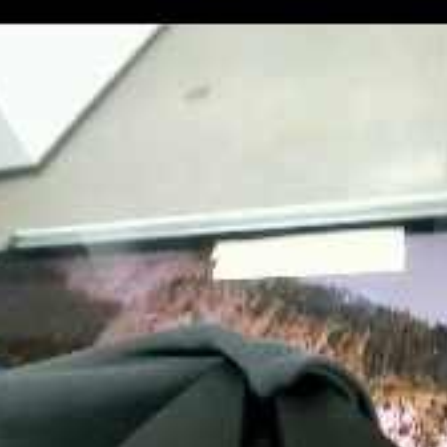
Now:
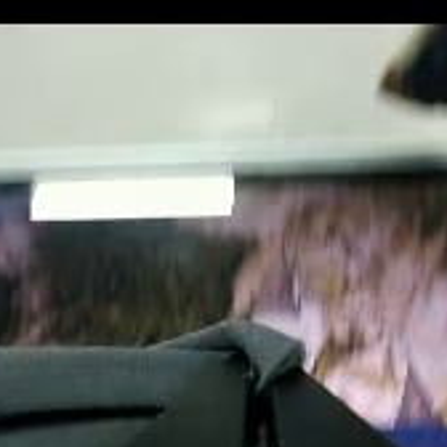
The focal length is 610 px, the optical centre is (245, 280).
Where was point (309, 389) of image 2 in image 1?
on the gripper
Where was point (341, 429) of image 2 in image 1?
on the gripper
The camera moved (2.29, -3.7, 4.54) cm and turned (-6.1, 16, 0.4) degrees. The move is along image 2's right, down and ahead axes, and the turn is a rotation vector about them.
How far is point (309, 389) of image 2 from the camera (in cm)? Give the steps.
Match in image 1: it moves with the camera, so can't triangulate
Depth ≈ 13.6 cm
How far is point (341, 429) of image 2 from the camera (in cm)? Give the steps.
Match in image 1: it moves with the camera, so can't triangulate
Depth ≈ 11.3 cm
